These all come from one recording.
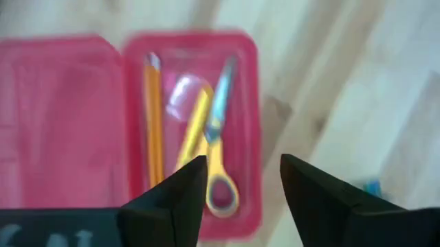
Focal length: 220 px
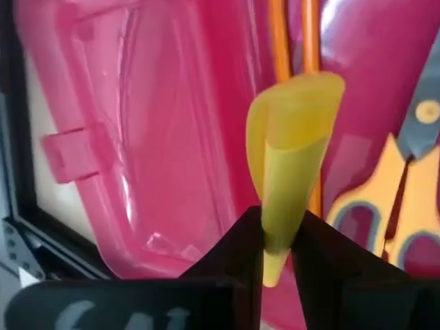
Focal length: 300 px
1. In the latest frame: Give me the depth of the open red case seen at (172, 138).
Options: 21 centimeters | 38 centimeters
21 centimeters
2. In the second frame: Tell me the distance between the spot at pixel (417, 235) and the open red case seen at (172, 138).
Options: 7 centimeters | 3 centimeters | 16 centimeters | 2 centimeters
16 centimeters
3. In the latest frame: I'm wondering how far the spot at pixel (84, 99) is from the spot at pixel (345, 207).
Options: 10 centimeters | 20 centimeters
20 centimeters
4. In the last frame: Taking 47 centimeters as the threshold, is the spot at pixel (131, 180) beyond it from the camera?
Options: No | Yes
No
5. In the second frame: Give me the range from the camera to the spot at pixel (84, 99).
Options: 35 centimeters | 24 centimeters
24 centimeters
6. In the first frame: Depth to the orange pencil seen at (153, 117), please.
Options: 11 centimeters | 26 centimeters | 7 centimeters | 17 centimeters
26 centimeters
